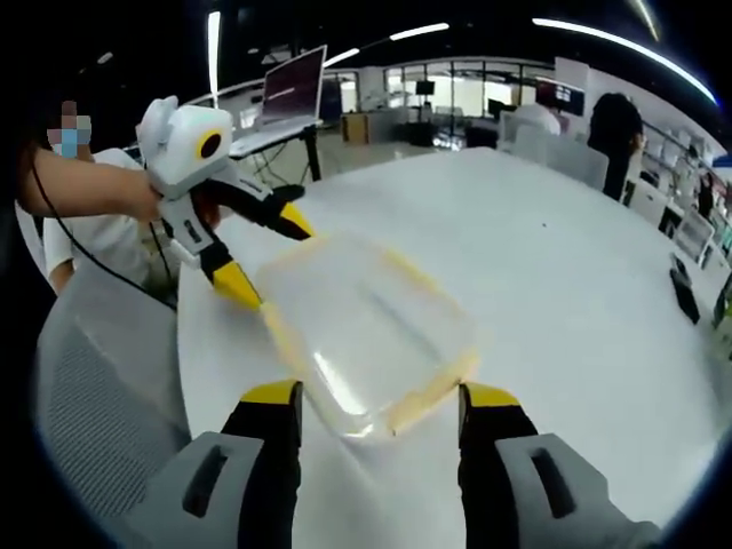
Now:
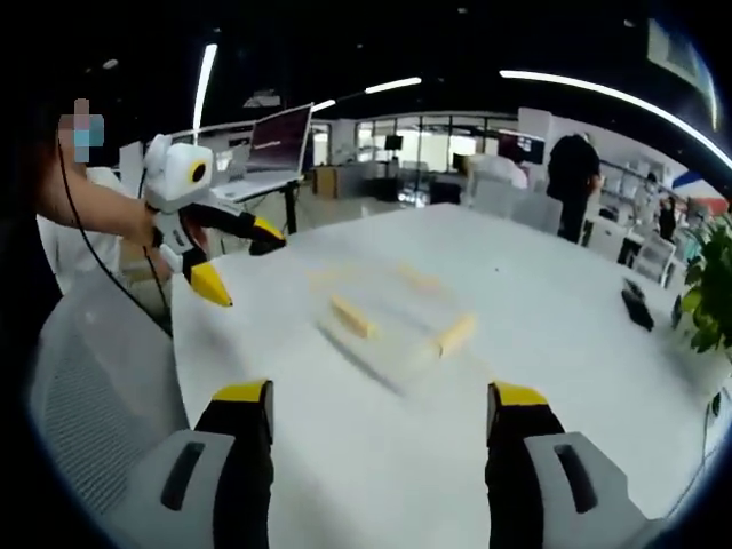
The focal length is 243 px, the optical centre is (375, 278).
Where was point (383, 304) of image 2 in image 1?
[410, 264]
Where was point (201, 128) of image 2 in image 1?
[220, 91]
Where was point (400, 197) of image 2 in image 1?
[435, 142]
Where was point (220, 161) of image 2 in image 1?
[245, 119]
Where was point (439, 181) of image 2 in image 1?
[475, 126]
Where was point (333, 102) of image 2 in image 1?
[357, 50]
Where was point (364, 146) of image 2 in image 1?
[394, 92]
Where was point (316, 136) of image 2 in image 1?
[343, 85]
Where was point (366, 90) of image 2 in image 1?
[391, 37]
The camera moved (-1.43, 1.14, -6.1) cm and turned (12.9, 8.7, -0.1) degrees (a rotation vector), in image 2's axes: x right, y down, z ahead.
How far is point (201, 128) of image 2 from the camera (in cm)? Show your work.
Same point in image 1: (220, 91)
Lens distortion: too large to triangulate
Estimated depth ≈ 372.8 cm
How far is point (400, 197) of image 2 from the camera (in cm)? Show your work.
Same point in image 1: (435, 142)
Lens distortion: too large to triangulate
Estimated depth ≈ 491.1 cm
